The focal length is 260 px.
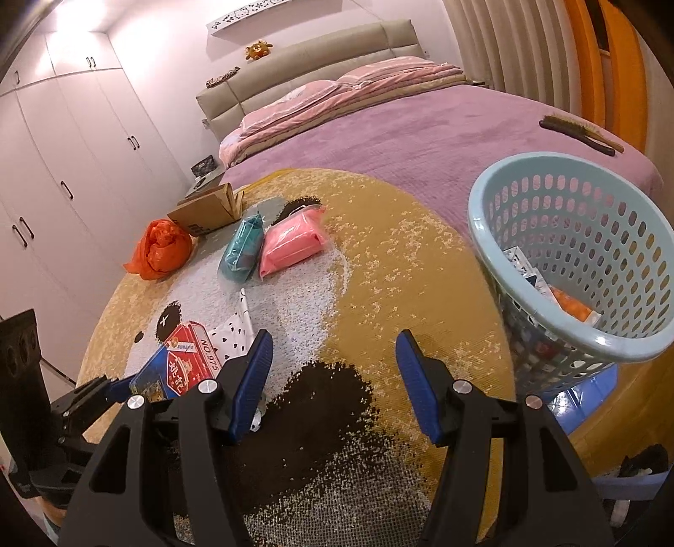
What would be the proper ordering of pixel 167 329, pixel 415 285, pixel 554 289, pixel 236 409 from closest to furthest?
pixel 236 409 → pixel 415 285 → pixel 167 329 → pixel 554 289

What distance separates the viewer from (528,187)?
255 millimetres

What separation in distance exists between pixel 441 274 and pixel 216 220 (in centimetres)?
26.9

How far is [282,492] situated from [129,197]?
1.90 metres

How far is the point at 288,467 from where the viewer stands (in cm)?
10.6

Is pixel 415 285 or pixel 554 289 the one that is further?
pixel 554 289

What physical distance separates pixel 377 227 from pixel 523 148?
0.70 metres

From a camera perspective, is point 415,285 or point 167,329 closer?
point 415,285

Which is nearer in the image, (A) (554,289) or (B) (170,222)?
(B) (170,222)

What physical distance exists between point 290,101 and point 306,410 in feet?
5.63

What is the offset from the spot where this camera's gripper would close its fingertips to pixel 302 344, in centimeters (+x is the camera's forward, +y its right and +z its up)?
(2.7, -2.2, -0.8)

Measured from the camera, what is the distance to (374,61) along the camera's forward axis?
62.09 inches

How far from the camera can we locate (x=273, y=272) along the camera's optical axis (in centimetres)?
20.4

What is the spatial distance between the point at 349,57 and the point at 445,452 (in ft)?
7.71

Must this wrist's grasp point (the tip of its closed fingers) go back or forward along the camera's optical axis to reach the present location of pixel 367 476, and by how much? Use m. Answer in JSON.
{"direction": "back", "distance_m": 0.038}

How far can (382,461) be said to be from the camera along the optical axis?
0.311 feet

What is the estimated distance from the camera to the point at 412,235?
178 mm

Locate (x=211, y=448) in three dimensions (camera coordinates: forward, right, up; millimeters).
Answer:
(51, -33, -46)

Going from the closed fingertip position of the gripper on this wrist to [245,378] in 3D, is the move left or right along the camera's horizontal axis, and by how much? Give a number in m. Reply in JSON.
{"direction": "left", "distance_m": 0.034}

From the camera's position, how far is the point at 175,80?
146.6 centimetres

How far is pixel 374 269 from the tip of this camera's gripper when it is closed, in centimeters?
6.3

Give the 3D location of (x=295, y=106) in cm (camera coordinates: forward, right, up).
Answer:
(133.1, -24.9, 101.8)

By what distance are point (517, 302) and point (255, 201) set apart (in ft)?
1.01

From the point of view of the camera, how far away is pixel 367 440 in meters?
0.10

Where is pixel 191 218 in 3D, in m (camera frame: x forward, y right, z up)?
(0.287, -0.183, 0.070)

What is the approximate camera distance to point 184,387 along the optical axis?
0.13 meters

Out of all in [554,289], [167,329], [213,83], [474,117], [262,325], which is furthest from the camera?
[213,83]
